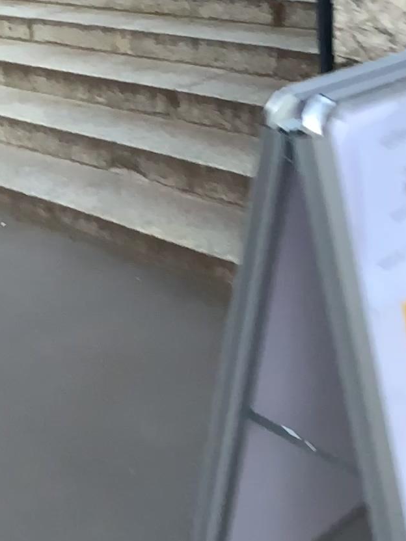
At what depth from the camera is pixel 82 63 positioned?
4.65 metres

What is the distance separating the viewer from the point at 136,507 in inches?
93.4

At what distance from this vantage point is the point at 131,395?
2.79 m

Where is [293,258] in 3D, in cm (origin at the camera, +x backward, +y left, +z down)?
(-118, -10, -1)

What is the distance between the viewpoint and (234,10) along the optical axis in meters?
4.55

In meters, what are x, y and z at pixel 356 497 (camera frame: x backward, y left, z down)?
(-1.69, -0.24, 0.36)

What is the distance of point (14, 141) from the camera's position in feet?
14.8

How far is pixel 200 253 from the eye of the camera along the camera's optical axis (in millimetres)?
3423

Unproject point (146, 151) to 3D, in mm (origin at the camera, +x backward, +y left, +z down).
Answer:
(-3964, 217, -455)

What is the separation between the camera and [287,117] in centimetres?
112

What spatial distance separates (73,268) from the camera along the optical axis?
3529 millimetres

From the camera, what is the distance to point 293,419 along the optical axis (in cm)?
136
